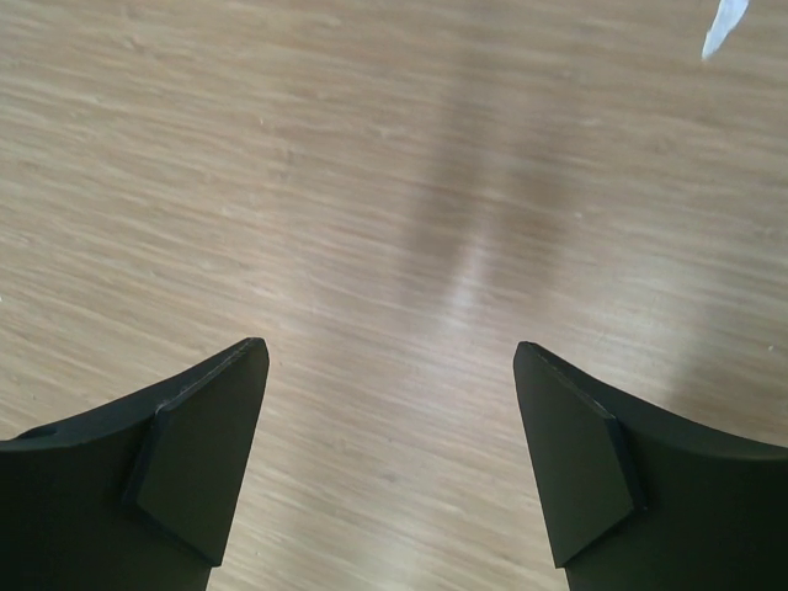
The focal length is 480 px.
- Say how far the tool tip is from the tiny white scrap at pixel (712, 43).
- Approx. 7.4 inches
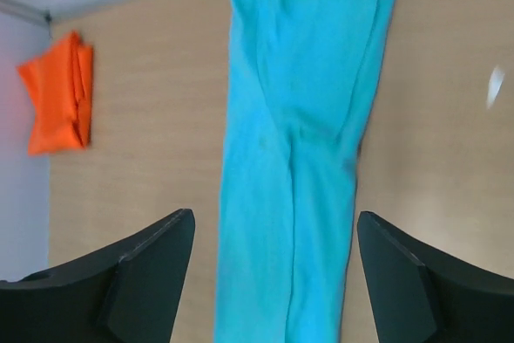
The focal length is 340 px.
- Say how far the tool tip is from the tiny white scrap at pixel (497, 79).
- Approx. 10.9 inches
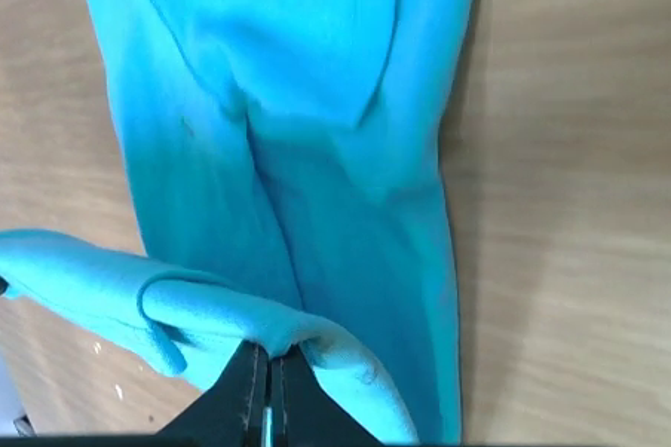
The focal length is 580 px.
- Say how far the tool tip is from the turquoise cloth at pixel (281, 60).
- Approx. 4.4 inches
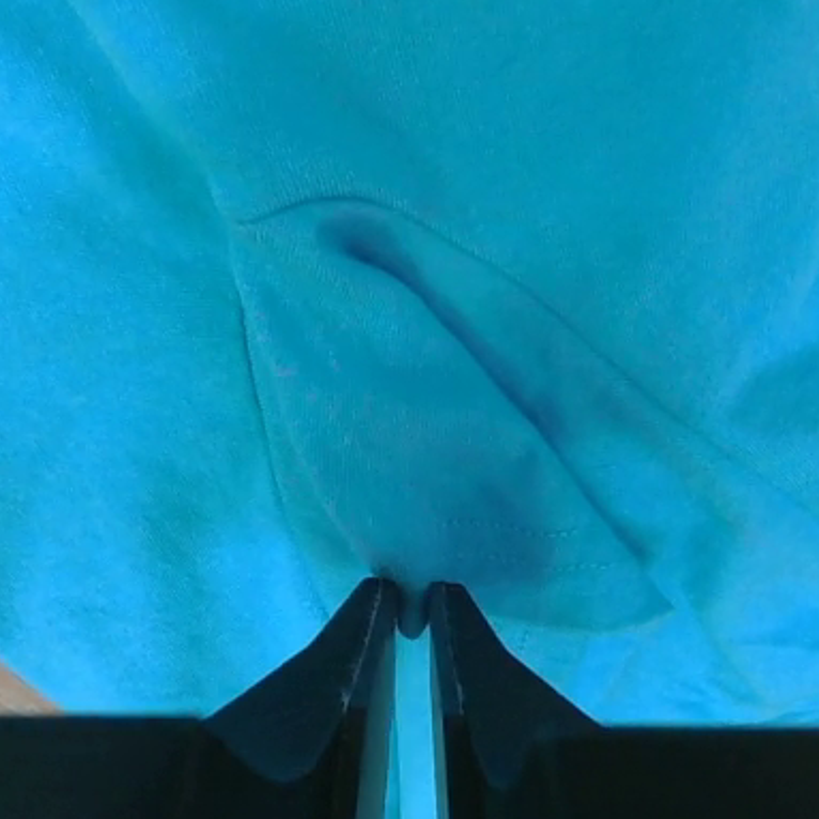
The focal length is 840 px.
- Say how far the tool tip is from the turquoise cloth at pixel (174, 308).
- Approx. 2.4 inches
